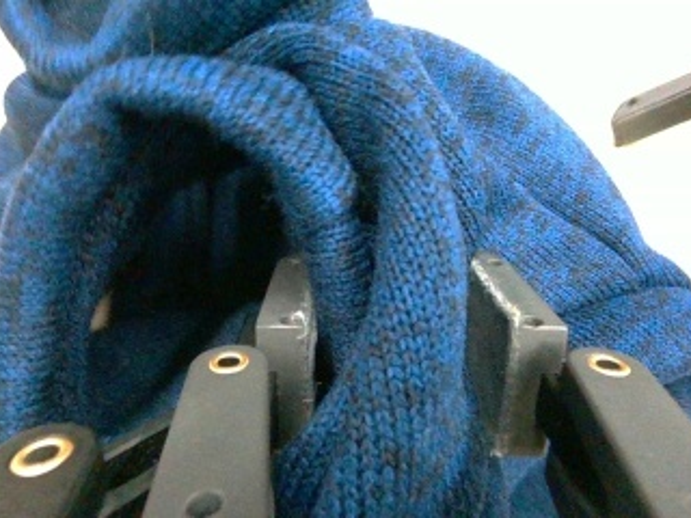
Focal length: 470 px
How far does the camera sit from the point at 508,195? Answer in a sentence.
Seen from the camera, the point at 508,195 lies at a depth of 10.8 centimeters.
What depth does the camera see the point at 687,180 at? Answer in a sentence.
Judging by eye, the point at 687,180 is 22.3 centimeters from the camera.
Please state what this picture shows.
The picture shows a close view of a blue knitted fabric item with dark flecks, positioned between the jaws of a gripper.
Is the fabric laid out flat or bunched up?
Bunched up.
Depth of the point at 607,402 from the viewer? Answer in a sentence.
The z-distance from the camera to the point at 607,402 is 6.2 centimeters.
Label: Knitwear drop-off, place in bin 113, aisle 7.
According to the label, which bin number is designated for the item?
The designated bin is number 113.
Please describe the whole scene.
A blue knitted fabric item with darker flecks fills most of the view, with a thick fold passing between two grey gripper jaws. Dark gripper parts with brass-coloured rings are visible along the lower edge. The background at the top right is plain and white, with part of another grey object at the right edge.
